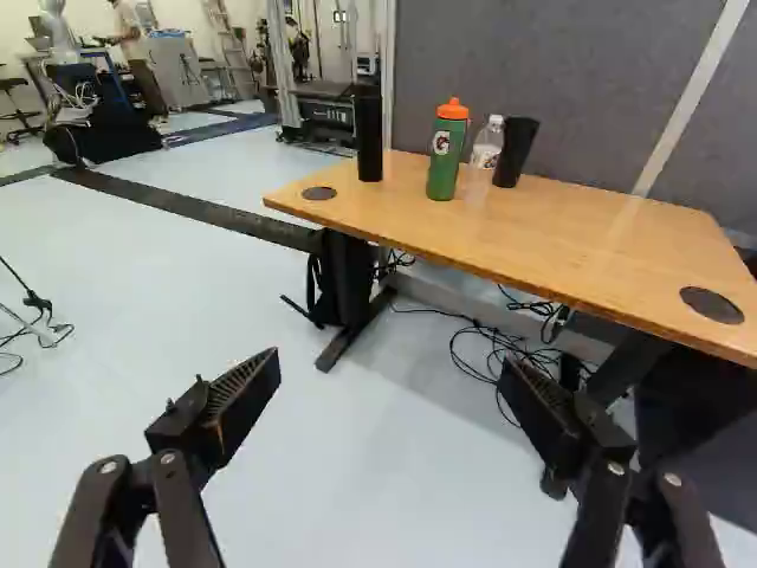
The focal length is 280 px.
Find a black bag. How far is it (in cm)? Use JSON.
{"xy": [343, 278], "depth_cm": 103.2}
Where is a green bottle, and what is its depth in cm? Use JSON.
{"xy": [445, 160], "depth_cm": 65.3}
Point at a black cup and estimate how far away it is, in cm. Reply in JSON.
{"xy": [517, 154], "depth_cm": 73.8}
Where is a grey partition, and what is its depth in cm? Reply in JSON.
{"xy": [521, 84], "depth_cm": 80.1}
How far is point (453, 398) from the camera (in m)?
1.00
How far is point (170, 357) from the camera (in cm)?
110.8
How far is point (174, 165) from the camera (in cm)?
291.0
